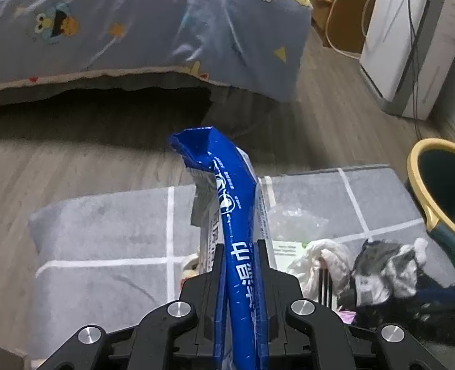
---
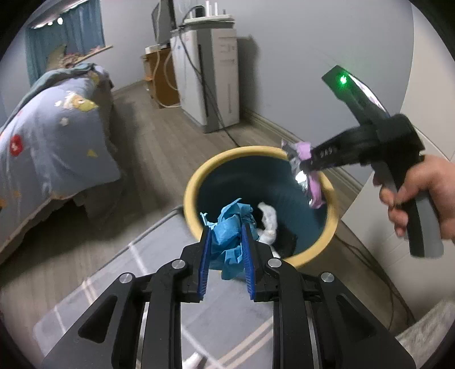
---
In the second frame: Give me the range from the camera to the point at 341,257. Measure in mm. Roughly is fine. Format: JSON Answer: {"answer_mm": 428}
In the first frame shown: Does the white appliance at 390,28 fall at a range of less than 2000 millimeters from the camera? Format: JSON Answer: {"answer": true}
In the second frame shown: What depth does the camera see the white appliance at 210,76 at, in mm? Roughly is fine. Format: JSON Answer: {"answer_mm": 705}
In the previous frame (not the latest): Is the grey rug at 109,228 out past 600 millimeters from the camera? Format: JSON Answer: {"answer": false}
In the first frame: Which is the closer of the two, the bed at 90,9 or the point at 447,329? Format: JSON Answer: {"answer": "point at 447,329"}
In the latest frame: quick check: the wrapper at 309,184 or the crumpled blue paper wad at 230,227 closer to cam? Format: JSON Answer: {"answer": "crumpled blue paper wad"}
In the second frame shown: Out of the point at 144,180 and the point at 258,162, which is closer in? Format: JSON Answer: {"answer": "point at 258,162"}
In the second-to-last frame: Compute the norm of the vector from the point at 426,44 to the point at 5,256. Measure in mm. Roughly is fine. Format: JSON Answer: {"answer_mm": 1391}
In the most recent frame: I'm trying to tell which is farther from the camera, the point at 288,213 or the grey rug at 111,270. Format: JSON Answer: {"answer": "point at 288,213"}
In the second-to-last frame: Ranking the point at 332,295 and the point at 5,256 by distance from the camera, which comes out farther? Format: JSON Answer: {"answer": "point at 5,256"}
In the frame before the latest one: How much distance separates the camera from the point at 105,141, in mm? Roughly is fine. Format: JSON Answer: {"answer_mm": 788}
